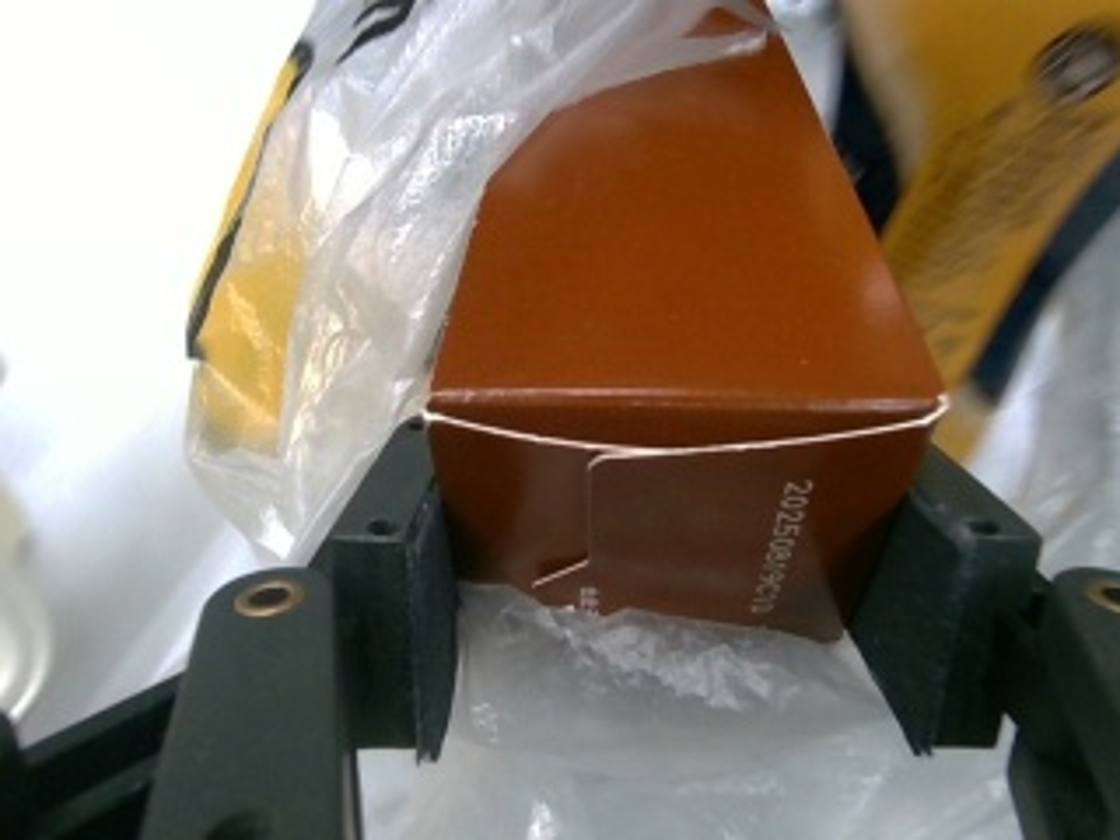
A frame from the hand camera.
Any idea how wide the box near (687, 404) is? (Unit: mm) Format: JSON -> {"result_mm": 48}
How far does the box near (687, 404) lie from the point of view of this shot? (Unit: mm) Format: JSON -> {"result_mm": 72}
